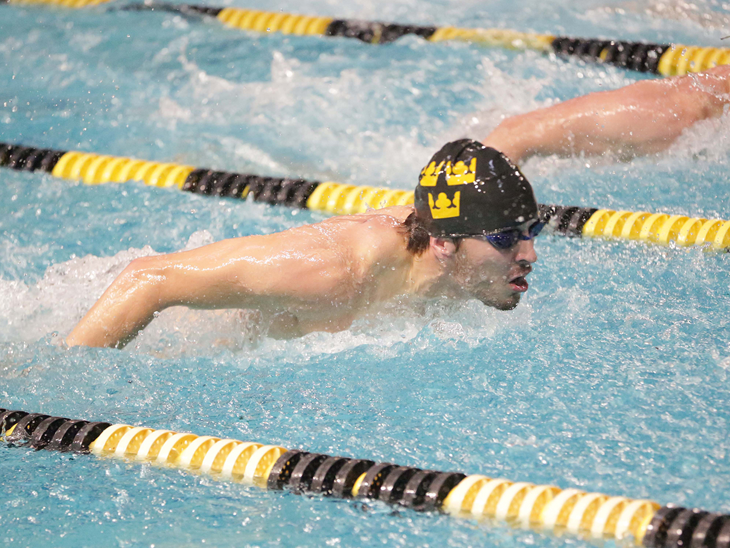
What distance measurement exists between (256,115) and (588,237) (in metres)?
3.11

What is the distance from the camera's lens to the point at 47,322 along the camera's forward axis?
6983 mm

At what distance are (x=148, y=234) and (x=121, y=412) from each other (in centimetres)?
259

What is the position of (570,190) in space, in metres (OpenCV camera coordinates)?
(0.89, -0.36, 8.52)

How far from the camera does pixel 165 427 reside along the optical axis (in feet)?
18.5

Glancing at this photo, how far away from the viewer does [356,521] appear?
4.78 meters

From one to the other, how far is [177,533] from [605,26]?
7640mm

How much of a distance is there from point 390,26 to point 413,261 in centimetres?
639

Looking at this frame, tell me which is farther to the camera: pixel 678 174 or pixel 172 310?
pixel 678 174

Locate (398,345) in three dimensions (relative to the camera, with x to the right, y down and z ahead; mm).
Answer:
(110, 233, 6437)

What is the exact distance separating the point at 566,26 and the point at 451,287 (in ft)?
20.7

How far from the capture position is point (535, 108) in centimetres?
993

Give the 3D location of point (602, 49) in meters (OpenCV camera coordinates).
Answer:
(1.32, -1.24, 10.93)

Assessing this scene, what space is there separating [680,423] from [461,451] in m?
0.61

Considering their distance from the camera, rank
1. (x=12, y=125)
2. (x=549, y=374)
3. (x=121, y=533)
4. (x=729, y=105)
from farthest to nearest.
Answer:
(x=12, y=125) → (x=729, y=105) → (x=549, y=374) → (x=121, y=533)

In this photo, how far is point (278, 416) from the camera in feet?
18.8

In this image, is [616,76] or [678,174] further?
[616,76]

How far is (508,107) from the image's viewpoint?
9972mm

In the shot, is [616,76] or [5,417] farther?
[616,76]

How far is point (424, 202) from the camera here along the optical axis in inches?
221

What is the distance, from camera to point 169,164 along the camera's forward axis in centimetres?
924

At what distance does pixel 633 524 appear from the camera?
14.4 feet

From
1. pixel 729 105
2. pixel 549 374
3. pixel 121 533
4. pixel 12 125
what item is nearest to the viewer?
pixel 121 533
